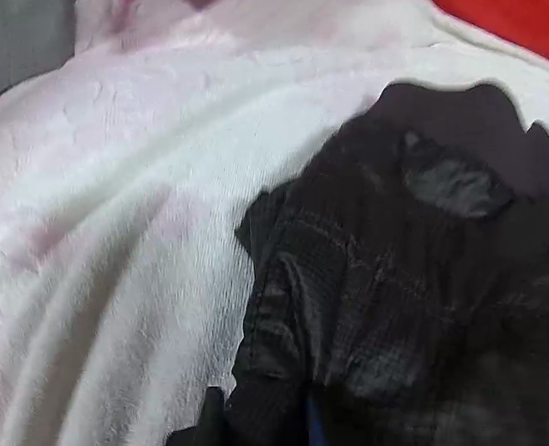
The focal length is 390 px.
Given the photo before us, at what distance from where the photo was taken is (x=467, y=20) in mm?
558

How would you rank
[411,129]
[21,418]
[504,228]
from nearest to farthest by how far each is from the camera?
[21,418]
[504,228]
[411,129]

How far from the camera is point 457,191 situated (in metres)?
0.188

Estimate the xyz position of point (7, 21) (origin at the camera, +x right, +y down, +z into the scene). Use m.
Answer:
(-0.277, -0.236, 0.309)

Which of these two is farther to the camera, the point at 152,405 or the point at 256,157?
the point at 256,157

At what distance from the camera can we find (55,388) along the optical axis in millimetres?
145

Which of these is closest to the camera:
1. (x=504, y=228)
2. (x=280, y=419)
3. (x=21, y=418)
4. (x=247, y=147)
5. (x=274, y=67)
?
(x=280, y=419)

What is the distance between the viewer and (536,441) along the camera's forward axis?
0.099 metres

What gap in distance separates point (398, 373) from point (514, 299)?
68mm

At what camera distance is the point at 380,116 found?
233 mm

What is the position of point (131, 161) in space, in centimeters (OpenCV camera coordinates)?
(-9.1, -4.2, 23.9)

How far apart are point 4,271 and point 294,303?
6.60 inches

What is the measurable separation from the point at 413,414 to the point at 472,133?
0.661ft

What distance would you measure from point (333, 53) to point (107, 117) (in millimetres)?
232

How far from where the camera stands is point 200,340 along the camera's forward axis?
0.168 metres

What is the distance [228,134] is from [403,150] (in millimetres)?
119

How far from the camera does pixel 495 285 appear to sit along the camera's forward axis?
0.146m

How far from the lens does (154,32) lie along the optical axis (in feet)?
1.300

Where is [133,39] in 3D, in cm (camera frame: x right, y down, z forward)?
(-15.5, -21.6, 39.1)

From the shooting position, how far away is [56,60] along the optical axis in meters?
0.348

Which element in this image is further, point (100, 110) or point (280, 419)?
point (100, 110)

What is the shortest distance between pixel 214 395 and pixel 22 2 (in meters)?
0.451
